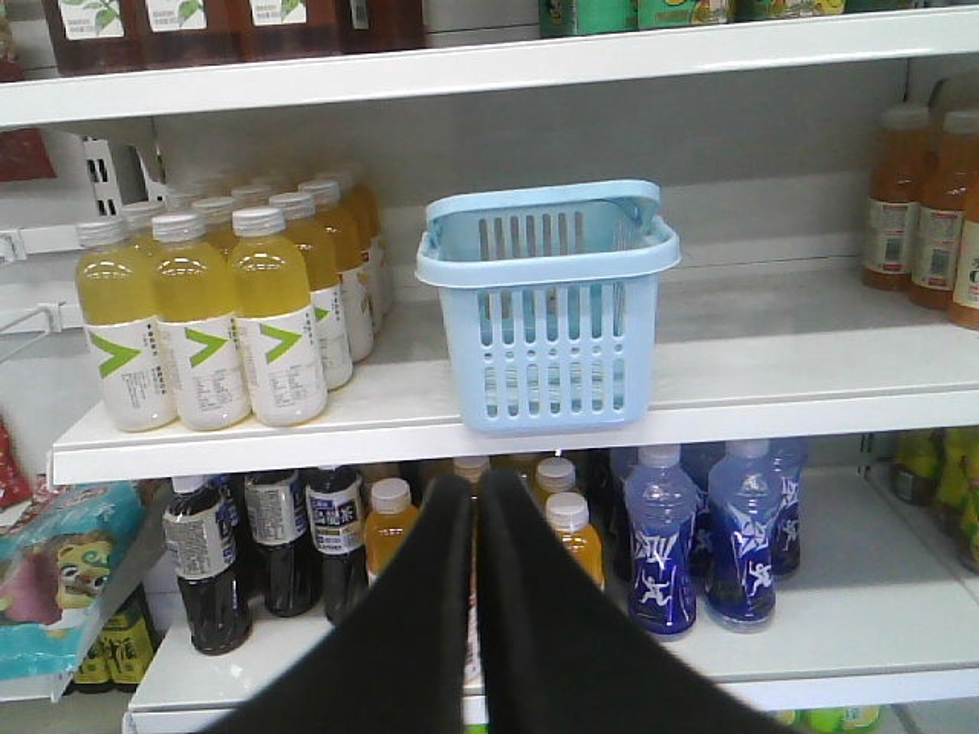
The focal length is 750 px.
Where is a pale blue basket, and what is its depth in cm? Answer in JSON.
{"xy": [545, 274], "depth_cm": 53.7}
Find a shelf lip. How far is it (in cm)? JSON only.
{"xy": [898, 34], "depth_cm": 52.8}
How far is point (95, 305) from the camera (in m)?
0.630
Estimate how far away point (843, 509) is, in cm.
98.0
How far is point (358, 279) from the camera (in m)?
0.763
